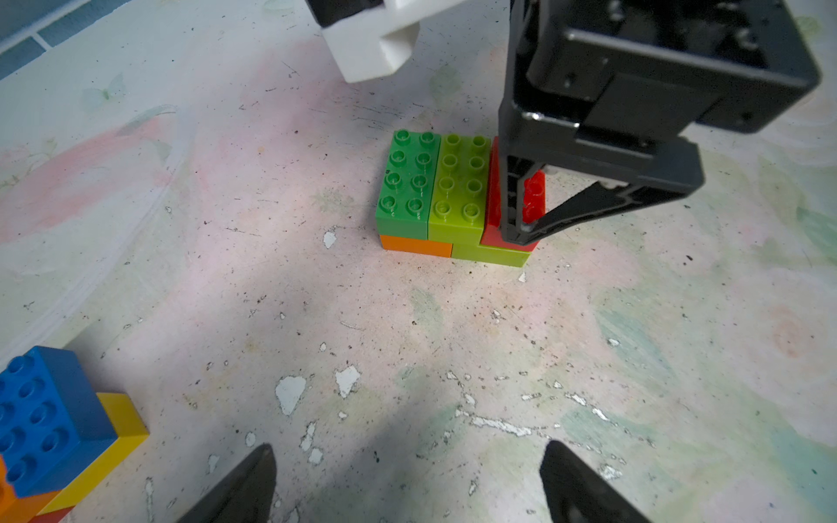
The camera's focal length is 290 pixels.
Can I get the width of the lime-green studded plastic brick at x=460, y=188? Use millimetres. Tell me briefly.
The true width of the lime-green studded plastic brick at x=460, y=188 is 30 mm.
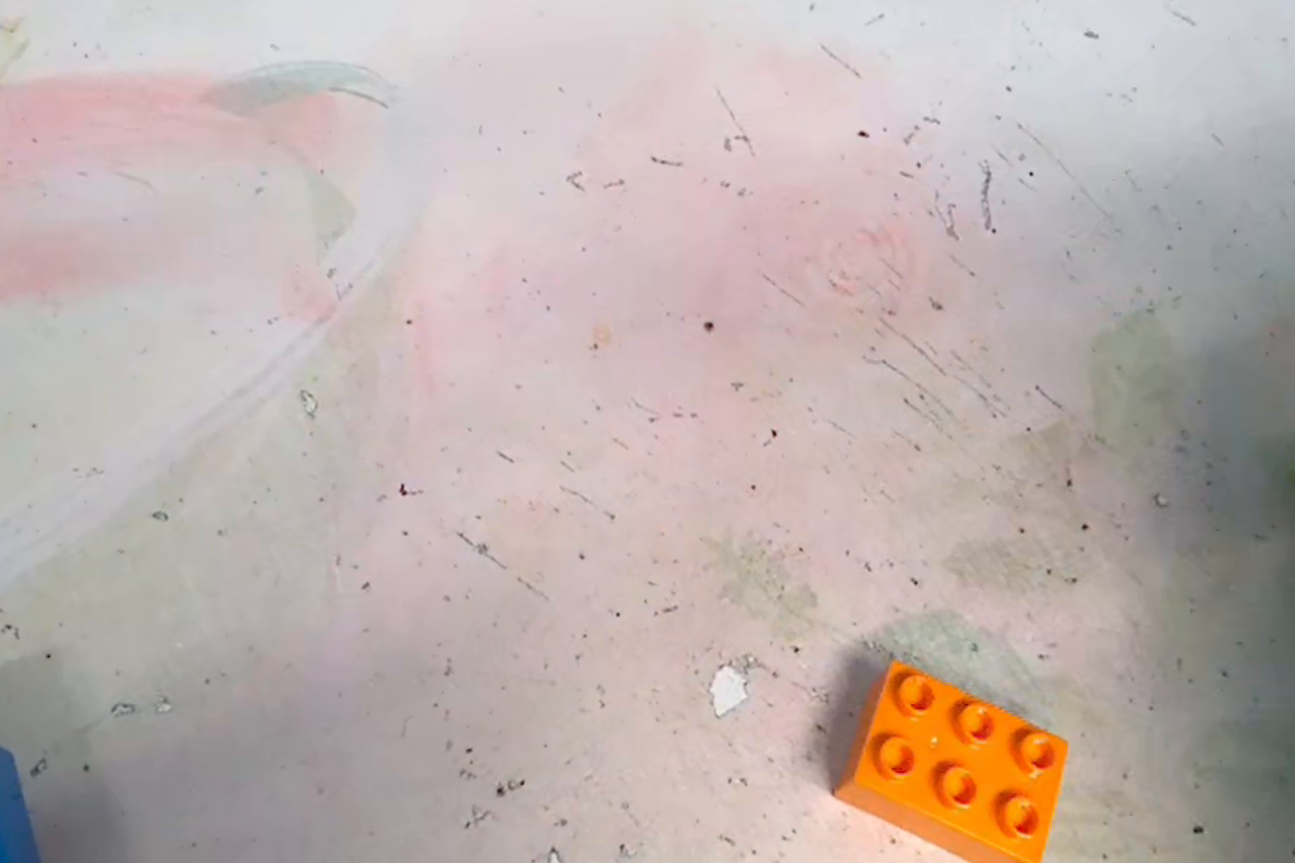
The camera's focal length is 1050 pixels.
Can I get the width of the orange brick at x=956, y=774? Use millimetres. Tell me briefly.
The true width of the orange brick at x=956, y=774 is 47 mm.
